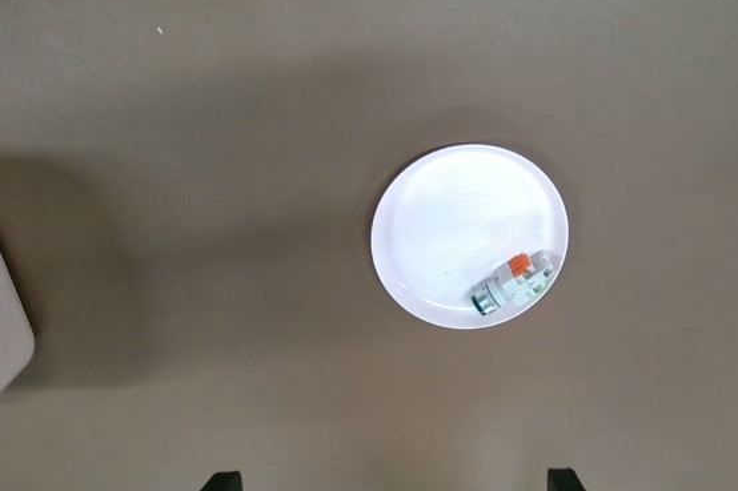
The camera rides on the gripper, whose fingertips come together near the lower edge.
How far is the white plate near (469, 206) in front of your fingers, counting only the gripper's forward direction in centimeters?
Answer:
33.2cm
You're trying to reach the white plate near (469, 206). Move left or right?
Answer:
right
